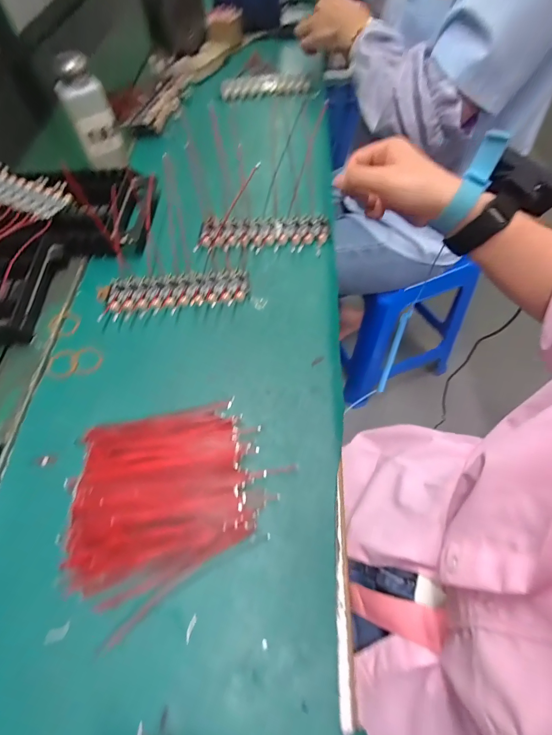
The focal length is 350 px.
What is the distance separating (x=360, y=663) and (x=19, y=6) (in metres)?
1.92

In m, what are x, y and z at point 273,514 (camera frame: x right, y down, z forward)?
(-0.003, 0.118, 0.276)

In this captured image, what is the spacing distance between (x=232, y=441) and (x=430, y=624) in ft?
0.76

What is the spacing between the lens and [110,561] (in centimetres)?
25.4

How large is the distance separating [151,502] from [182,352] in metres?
0.16

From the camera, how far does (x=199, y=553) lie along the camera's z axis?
0.26 meters

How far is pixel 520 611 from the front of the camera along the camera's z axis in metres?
0.20

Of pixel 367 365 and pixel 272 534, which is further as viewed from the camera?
pixel 367 365

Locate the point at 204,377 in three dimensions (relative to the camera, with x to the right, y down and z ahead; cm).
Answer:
(-7.5, 1.1, 35.8)

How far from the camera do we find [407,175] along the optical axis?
0.35 metres

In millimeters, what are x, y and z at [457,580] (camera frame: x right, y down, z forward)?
(118, 141, 233)

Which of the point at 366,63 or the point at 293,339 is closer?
the point at 293,339

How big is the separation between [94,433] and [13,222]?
311mm

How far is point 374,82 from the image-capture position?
21.79 inches

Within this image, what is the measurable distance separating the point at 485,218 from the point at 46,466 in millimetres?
458

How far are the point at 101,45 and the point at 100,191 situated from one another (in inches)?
26.99

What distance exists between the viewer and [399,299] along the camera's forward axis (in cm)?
82.8

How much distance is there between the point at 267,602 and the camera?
0.25m

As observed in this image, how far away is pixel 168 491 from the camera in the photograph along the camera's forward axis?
0.28 meters

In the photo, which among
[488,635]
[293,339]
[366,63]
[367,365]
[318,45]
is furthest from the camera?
[367,365]

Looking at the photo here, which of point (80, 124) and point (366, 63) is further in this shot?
point (366, 63)

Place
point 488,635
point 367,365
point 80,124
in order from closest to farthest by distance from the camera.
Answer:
point 488,635 < point 80,124 < point 367,365

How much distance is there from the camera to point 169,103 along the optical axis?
0.59 meters
